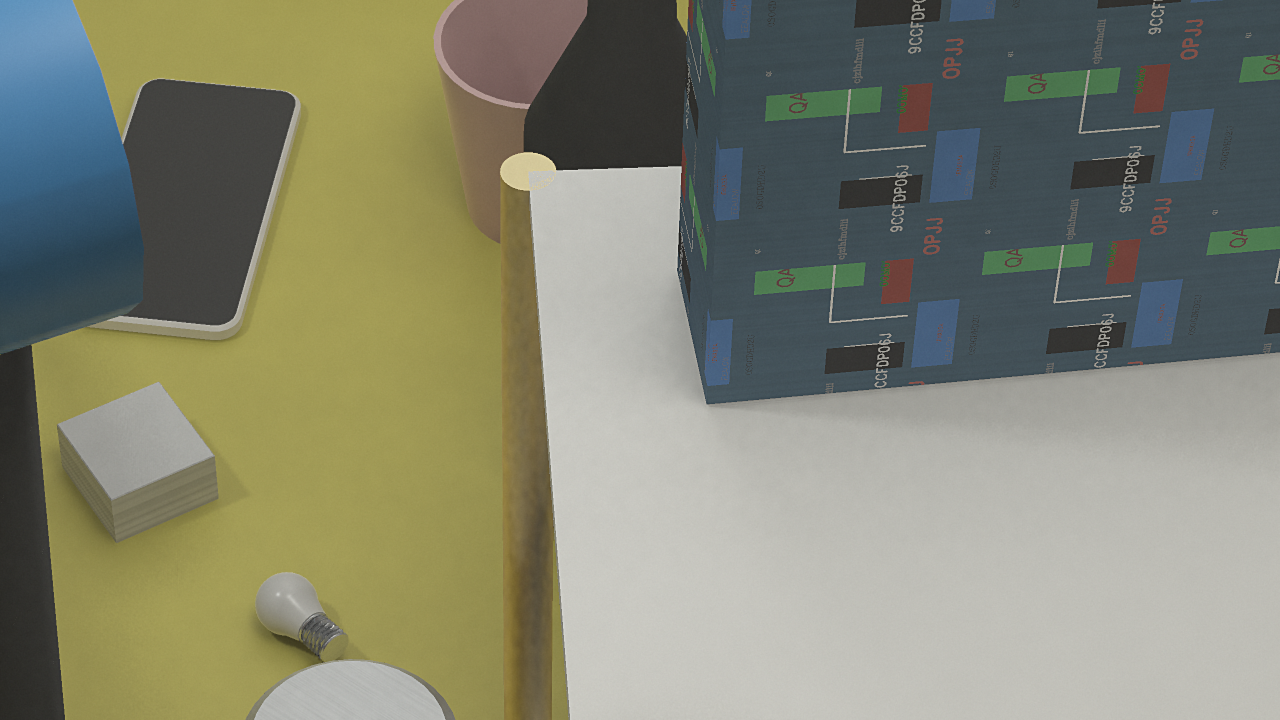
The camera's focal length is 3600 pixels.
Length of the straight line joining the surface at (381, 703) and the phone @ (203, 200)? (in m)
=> 0.38 metres
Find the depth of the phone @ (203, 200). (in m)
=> 1.53 metres
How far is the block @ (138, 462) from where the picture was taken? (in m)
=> 1.40 metres
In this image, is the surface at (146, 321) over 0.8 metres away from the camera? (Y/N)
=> Y
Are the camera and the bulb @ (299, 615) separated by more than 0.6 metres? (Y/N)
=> Y
